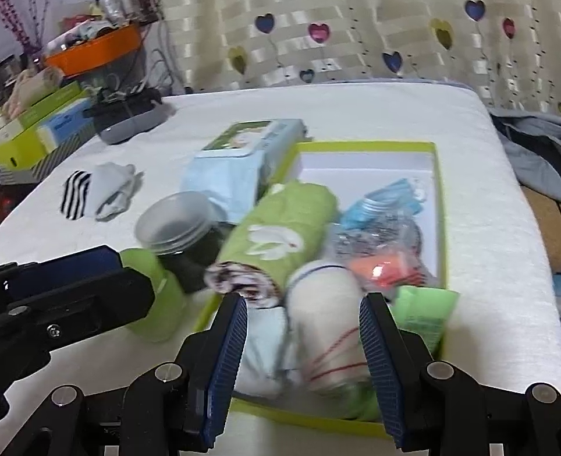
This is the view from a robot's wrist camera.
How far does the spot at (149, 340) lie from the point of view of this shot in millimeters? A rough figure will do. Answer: 259 mm.
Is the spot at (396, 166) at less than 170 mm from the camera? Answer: No.
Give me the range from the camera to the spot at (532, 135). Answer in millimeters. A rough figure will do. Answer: 541 mm, roughly.
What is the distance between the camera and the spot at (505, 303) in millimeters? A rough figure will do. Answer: About 216 mm.
